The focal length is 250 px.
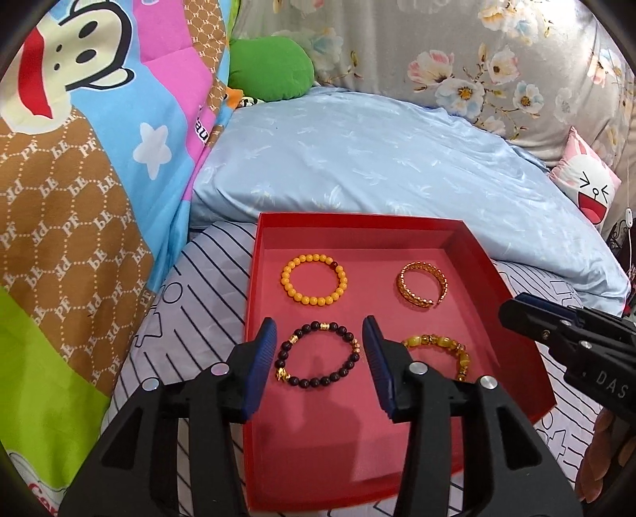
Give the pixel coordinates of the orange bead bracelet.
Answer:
(314,279)

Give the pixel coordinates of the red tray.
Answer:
[254, 302]

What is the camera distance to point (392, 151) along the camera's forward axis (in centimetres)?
42.0

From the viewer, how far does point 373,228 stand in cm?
25.9

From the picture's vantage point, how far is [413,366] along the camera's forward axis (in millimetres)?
75

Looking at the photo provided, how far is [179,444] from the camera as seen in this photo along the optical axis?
4.66 inches

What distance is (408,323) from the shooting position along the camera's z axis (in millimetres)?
215

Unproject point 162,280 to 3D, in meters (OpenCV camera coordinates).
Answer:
(-0.176, 0.025, 0.237)

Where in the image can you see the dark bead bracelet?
(318, 355)

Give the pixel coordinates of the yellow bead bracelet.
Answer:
[441,350]

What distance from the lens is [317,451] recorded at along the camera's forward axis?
133 millimetres

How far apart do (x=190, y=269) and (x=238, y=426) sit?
0.167 metres

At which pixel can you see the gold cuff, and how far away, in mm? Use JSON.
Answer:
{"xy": [422, 283], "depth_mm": 249}

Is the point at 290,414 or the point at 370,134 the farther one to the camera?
the point at 370,134

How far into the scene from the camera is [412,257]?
27.6 centimetres

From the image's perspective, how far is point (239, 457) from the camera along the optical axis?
4.81 inches

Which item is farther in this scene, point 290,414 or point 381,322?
point 381,322

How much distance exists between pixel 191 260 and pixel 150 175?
0.105 meters

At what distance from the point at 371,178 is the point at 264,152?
0.168 meters

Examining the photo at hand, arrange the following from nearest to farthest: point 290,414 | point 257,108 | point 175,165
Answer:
point 290,414 → point 175,165 → point 257,108

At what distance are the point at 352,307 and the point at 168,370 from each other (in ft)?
0.571

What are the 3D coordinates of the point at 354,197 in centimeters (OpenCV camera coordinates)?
(4.4, -7.3, 28.4)
